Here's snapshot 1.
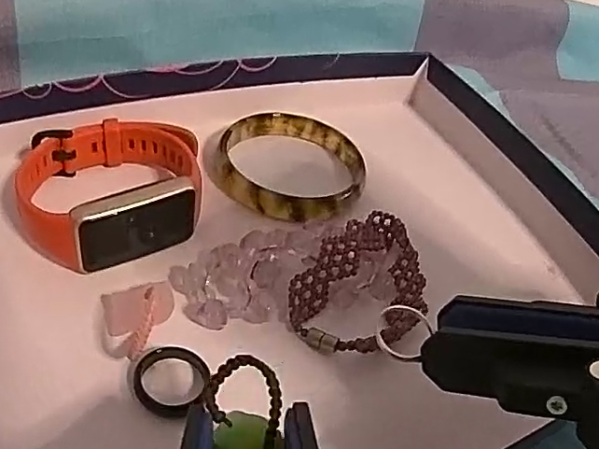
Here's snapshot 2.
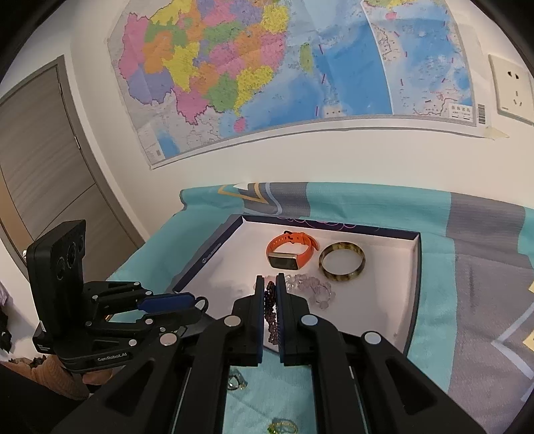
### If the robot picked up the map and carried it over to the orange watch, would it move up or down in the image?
Down.

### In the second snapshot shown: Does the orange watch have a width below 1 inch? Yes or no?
No.

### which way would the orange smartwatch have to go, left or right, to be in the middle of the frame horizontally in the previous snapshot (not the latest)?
Right.

